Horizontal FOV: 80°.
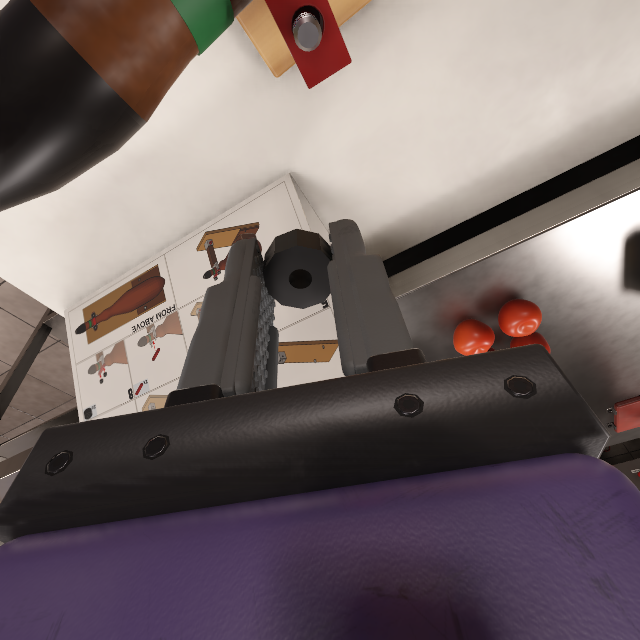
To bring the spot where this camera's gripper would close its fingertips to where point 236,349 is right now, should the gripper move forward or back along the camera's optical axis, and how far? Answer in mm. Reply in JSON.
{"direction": "back", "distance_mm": 56}

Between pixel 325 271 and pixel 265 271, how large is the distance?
0.072 feet

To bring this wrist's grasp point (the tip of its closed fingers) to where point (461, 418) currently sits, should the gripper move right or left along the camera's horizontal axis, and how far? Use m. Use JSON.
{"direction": "right", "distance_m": 0.030}

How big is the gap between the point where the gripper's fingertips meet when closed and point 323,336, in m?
0.272

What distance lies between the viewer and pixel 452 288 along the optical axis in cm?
53.2

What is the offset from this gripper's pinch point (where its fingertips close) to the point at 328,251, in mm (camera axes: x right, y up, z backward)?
(11, 2, 11)

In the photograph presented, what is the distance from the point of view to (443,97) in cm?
43.1

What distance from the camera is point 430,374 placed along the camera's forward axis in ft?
0.215

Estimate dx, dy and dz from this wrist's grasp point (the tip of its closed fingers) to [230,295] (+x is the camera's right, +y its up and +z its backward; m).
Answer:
(-0.019, -0.016, 0.038)

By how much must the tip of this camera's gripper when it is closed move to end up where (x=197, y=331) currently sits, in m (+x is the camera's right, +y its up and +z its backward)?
(-0.026, -0.027, 0.047)

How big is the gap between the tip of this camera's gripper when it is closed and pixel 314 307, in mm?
278

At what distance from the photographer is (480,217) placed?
692 mm

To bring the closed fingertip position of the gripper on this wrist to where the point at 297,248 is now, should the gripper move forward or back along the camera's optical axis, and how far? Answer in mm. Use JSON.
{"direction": "back", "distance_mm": 19}

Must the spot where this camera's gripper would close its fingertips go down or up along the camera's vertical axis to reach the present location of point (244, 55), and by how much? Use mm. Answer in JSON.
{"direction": "up", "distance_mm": 247}

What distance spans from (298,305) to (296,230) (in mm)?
29

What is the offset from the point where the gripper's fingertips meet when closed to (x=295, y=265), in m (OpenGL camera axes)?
(-0.001, -0.004, 0.015)

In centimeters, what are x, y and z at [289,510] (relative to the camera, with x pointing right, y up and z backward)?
(-0.4, -2.6, -5.2)

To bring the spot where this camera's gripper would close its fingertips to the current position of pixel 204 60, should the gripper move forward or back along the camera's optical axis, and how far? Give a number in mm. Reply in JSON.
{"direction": "forward", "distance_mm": 236}

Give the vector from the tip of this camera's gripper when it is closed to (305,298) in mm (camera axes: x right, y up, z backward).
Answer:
(2, -15, 5)
